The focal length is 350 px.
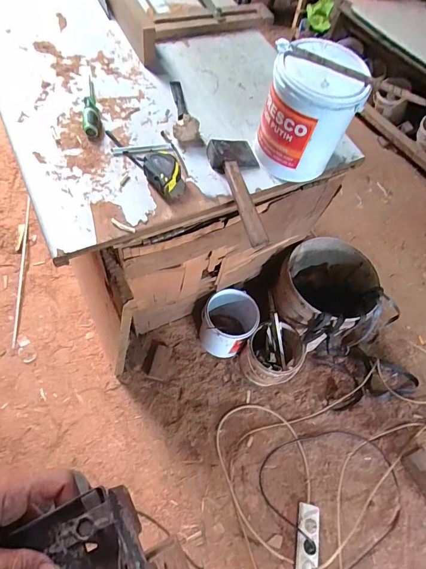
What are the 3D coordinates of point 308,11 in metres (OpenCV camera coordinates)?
(0.476, -1.361, 1.742)

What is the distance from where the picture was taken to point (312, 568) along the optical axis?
967 mm

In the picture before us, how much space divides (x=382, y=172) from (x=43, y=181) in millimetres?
1617

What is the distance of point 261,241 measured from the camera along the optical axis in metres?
0.649

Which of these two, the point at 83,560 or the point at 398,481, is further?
the point at 398,481

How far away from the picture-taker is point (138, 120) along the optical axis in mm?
769

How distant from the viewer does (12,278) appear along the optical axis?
4.548ft

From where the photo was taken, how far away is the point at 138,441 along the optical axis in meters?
1.151

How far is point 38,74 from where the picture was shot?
0.776 m

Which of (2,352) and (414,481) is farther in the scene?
(2,352)

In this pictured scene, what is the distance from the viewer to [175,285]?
95.4 centimetres

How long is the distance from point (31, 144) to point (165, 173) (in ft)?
0.930

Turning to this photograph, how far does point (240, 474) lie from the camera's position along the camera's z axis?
44.13 inches

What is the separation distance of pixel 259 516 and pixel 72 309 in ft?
3.126

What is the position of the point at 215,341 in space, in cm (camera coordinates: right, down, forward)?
(0.9, 18.5, 114.5)

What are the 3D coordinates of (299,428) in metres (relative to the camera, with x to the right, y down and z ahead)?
(0.297, 0.494, 1.199)

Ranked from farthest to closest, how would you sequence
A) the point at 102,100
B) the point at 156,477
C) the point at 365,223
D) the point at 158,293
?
the point at 365,223
the point at 156,477
the point at 158,293
the point at 102,100

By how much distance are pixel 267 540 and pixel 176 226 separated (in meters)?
0.965

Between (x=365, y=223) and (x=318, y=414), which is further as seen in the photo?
(x=365, y=223)

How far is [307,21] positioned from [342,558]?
7.222ft

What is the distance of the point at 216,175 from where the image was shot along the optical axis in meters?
0.732

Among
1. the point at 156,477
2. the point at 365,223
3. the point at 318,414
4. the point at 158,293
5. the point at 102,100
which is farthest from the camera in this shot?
the point at 365,223

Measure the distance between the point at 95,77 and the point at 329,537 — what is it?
1.403m
